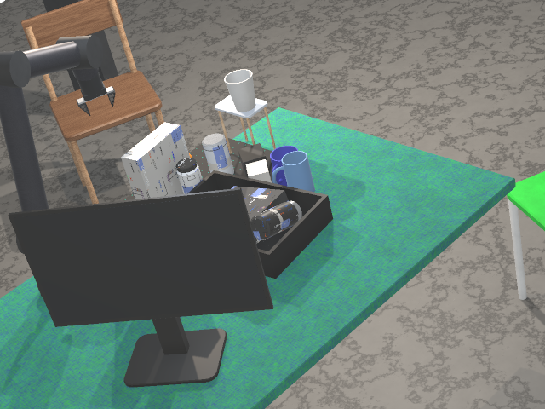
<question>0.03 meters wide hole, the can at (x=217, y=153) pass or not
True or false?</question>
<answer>false</answer>
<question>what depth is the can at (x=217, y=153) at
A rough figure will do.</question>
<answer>around 3.0 meters</answer>
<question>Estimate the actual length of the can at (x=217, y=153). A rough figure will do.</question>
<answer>around 0.1 meters</answer>
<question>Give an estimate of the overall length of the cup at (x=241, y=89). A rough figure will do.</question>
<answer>around 0.1 meters</answer>
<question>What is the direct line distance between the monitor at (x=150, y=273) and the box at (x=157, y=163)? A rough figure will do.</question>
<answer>around 0.6 meters</answer>
